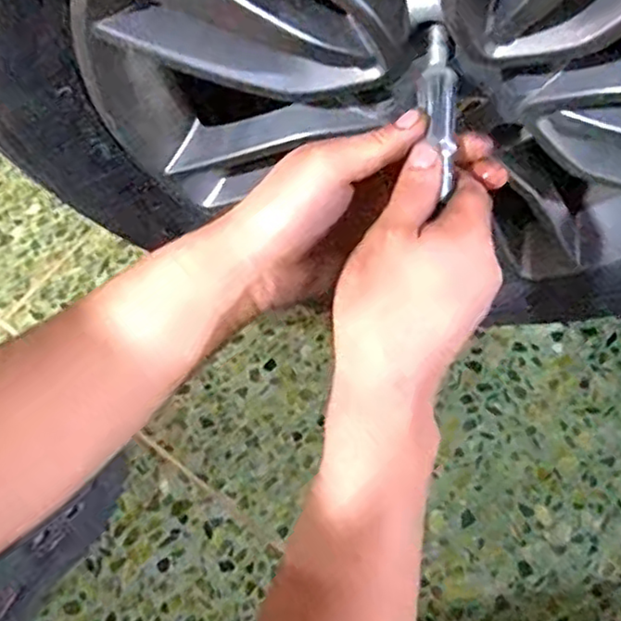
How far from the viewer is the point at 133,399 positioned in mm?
370

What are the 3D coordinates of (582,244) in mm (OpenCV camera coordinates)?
(237, -57, 558)

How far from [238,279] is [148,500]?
431 millimetres

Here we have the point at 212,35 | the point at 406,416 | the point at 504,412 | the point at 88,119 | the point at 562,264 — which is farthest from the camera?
the point at 504,412

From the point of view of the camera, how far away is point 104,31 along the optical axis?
38.2cm

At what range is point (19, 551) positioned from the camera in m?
0.65

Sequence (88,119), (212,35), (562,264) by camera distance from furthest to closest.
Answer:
(562,264)
(88,119)
(212,35)

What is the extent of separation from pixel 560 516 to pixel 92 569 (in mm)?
467

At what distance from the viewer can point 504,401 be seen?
28.24 inches

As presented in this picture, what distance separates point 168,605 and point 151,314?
42.7cm

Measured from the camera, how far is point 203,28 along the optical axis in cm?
38.2

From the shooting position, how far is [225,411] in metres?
0.74

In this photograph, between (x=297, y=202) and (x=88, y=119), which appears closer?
(x=297, y=202)

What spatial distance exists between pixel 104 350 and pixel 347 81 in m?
0.21

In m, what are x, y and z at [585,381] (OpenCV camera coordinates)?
(0.302, 0.078, 0.716)

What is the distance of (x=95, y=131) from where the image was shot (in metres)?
0.46

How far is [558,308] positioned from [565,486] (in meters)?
0.20

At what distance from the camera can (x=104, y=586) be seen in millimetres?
694

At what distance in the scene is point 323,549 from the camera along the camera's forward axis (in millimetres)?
303

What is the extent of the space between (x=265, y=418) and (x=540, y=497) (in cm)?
29.8

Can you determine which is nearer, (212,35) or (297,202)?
(297,202)

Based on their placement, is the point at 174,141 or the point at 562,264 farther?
the point at 562,264

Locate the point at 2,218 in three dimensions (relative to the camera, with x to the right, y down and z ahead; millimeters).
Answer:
(-379, -116, 854)
